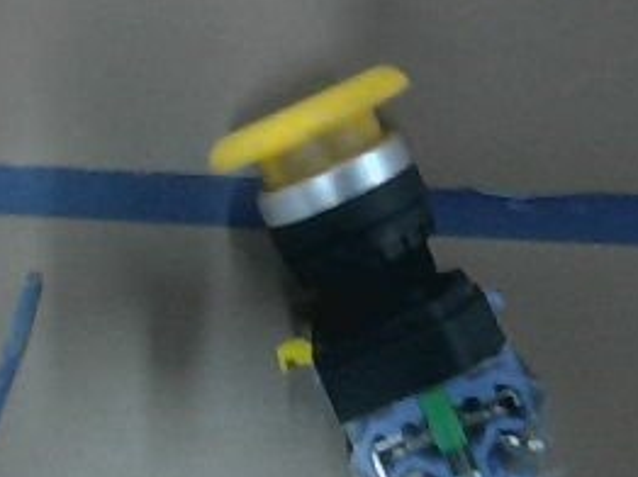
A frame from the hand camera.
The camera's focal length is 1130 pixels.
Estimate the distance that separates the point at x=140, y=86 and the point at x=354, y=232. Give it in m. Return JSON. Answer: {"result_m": 0.054}
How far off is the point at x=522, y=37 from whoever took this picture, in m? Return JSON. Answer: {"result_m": 0.218}
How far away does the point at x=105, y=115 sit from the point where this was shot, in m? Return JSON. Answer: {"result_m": 0.218}
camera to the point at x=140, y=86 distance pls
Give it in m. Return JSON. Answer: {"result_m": 0.218}
